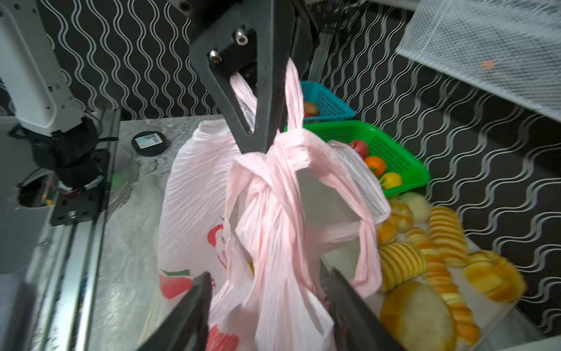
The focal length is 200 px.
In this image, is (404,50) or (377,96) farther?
(377,96)

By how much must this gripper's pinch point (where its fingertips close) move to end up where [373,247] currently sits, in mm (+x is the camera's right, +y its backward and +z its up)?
(55, -8, 13)

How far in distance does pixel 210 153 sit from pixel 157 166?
0.427 metres

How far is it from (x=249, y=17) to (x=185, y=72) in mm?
653

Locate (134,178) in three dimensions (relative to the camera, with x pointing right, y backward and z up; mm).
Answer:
(-319, -460, -19)

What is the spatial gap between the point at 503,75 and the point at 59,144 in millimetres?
706

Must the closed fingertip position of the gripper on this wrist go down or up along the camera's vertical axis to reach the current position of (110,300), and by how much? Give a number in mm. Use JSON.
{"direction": "down", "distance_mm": 135}

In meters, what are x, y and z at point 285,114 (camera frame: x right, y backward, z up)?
(0.009, -0.113, 0.030)

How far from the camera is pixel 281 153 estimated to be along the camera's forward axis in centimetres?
10.2

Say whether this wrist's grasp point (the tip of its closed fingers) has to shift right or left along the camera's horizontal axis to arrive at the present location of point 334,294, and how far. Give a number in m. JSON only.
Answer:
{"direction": "right", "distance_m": 0.029}

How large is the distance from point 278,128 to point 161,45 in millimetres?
657

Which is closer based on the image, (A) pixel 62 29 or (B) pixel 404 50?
(B) pixel 404 50

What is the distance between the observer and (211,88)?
0.397 feet

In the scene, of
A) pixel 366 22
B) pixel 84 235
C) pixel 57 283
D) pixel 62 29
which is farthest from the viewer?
pixel 366 22

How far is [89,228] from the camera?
364mm

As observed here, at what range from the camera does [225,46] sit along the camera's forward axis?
111 millimetres

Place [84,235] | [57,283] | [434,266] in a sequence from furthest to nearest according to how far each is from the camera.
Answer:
[434,266], [84,235], [57,283]

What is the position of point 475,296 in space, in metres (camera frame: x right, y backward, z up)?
(0.404, -0.386, -0.233)

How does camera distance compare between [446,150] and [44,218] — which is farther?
[446,150]

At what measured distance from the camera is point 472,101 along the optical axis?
440 millimetres

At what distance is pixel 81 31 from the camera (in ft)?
1.612

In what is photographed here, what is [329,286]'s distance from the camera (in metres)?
0.095

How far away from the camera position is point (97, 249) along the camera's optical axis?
13.51 inches

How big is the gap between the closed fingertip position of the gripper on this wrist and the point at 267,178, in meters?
0.046

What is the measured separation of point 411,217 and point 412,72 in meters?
0.372

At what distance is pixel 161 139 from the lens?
538mm

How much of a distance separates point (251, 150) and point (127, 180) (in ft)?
1.538
